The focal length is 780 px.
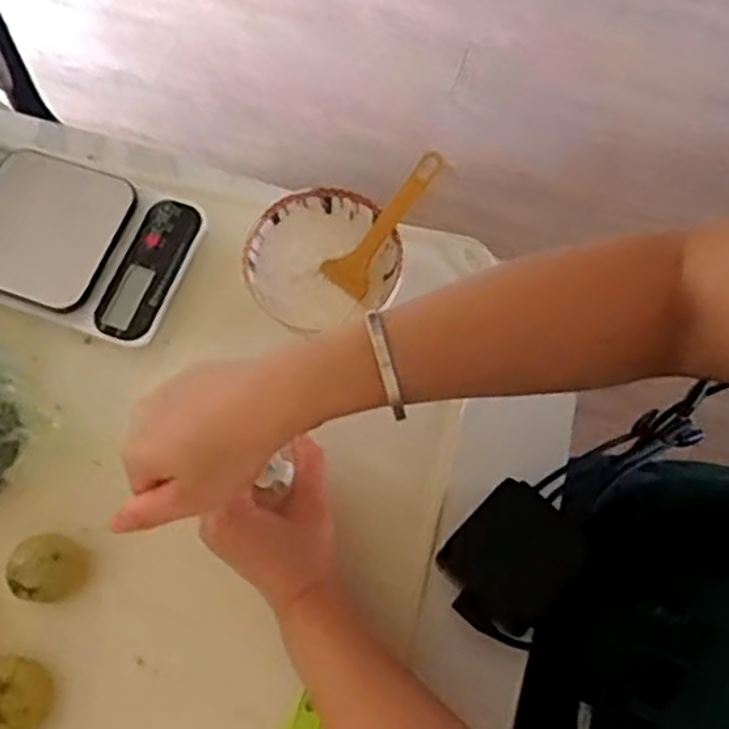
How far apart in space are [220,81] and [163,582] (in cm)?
126.4

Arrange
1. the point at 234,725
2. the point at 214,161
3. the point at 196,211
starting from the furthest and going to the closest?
the point at 214,161, the point at 196,211, the point at 234,725

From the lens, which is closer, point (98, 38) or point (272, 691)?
point (272, 691)

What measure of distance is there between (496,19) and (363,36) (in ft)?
0.898

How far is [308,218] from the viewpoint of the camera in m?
0.596

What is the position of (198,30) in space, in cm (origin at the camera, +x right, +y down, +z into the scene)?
(-34.1, -68.5, 160.1)

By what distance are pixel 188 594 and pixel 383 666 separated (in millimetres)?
181

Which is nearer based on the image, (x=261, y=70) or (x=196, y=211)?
(x=196, y=211)

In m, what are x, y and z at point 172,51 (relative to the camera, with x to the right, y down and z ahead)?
(-0.400, -0.651, 1.623)

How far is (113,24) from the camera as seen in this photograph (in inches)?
64.45

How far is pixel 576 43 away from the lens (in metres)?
1.546

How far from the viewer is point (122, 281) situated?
60.9 cm

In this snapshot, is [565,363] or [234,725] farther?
[234,725]

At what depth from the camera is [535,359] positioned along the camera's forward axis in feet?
1.313

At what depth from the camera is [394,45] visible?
161.8cm

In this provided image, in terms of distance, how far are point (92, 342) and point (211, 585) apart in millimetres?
210

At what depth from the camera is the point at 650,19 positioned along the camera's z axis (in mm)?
1585

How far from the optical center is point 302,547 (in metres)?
0.498

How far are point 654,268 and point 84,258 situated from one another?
1.374 ft

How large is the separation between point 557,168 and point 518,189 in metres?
0.088

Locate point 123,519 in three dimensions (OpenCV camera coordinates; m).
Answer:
(-0.132, 0.085, 0.428)

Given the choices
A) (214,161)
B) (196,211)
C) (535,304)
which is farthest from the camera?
(214,161)

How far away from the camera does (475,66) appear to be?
61.48 inches
